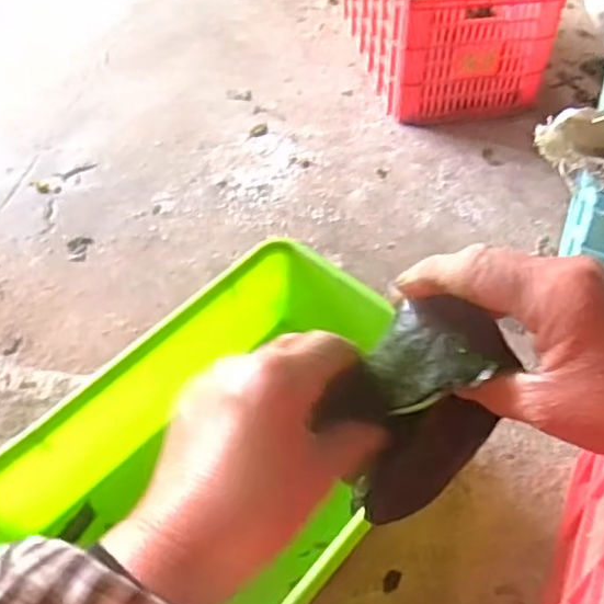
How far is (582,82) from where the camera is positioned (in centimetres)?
170.5

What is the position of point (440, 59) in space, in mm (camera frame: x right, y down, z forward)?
(295, -519, 1473)

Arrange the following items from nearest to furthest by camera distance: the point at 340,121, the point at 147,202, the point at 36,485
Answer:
1. the point at 36,485
2. the point at 147,202
3. the point at 340,121

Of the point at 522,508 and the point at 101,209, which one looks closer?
the point at 522,508

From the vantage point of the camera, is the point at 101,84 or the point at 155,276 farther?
the point at 101,84

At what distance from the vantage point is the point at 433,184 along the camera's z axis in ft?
4.72

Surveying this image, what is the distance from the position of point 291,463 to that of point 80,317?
1.01 meters

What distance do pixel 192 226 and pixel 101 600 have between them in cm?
117.2

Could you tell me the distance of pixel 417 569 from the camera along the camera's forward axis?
2.293ft

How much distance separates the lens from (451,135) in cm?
155.5

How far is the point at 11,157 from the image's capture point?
1511 millimetres

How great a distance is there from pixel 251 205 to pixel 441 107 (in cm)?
50.3

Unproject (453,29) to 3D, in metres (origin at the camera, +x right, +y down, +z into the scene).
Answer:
(0.314, -0.568, 1.428)

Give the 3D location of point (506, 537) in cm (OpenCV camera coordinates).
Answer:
(20.9, 24.0, 71.1)

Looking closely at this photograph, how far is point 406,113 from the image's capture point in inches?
60.76

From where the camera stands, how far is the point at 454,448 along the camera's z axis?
13.51 inches

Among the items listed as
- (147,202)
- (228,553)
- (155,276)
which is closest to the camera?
(228,553)

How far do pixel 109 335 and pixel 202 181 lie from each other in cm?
42.4

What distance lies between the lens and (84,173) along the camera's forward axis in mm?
1477

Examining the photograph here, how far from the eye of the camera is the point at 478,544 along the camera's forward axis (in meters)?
0.71

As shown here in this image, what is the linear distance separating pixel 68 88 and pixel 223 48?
1.292ft

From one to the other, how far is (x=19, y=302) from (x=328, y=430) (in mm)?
1066

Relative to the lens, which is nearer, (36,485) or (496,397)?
(496,397)
